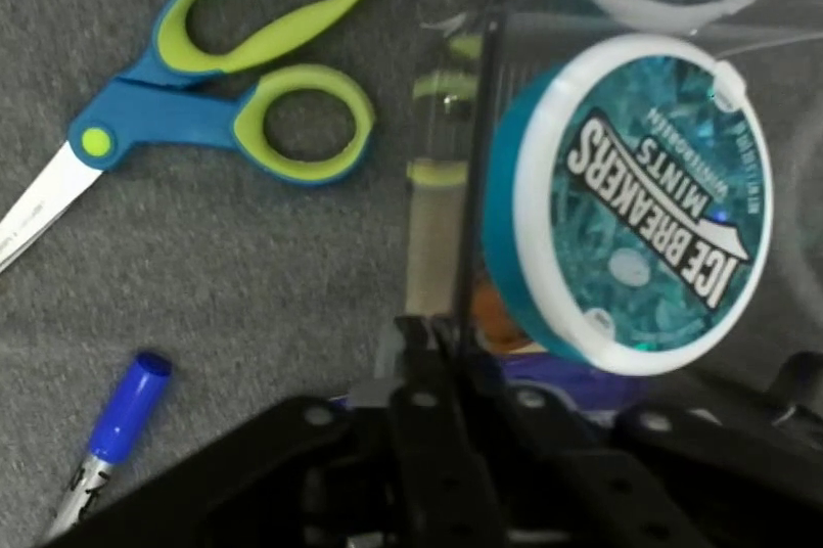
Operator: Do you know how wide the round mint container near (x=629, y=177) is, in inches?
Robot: Somewhere near 2.7 in.
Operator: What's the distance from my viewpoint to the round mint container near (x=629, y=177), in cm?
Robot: Depth: 16.4 cm.
